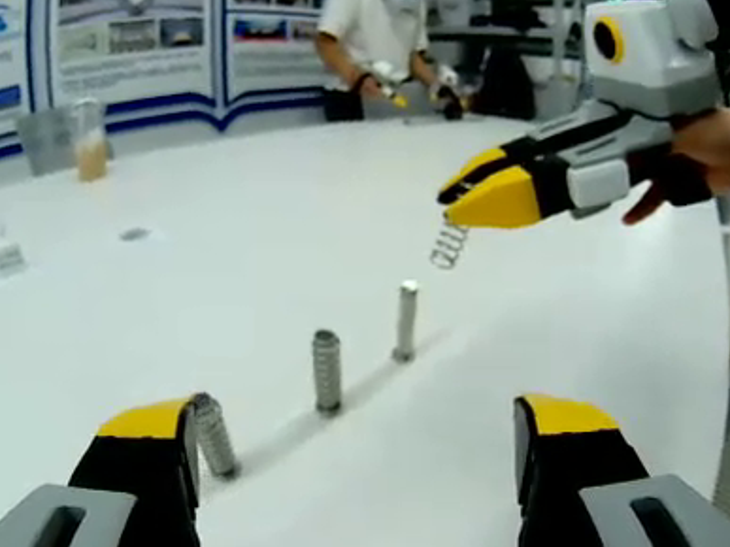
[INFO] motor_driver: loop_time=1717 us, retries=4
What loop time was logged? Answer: The logged loop time was 1717 us.
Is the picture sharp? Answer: No, it is rather soft and blurry, especially in the background.
Can you tell me whether the spot at pixel (272, 61) or the spot at pixel (57, 323) is closer to the camera? Answer: The spot at pixel (57, 323)
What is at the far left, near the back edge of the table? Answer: It is a clear container with something tan in the bottom.
From the camera, how far is the spot at pixel (259, 4)? Answer: Around 1.932 metres
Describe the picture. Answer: A hand-held gripper with yellow tips holds a spring above a white table with upright metal pins, seen from between another gripper's yellow-tipped fingers, with a person in a white shirt in the background.
